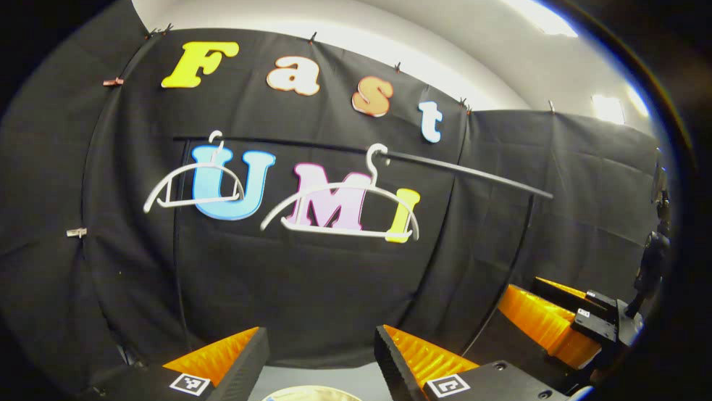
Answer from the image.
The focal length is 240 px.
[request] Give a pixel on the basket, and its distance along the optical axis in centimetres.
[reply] Not found
[request] Please tell me the depth of point x=258, y=201 as seen from the camera. (Unit: centimetres)
[reply] 85.4 cm
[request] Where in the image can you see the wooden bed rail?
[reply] Not found
[request] In the actual world, point x=439, y=135 is how far from point x=488, y=123 in centimetres?
[reply] 29.3 cm
[request] The rail seen at x=454, y=167 vs point x=500, y=328: is the first one farther from the camera? Return a boolean.
[reply] False
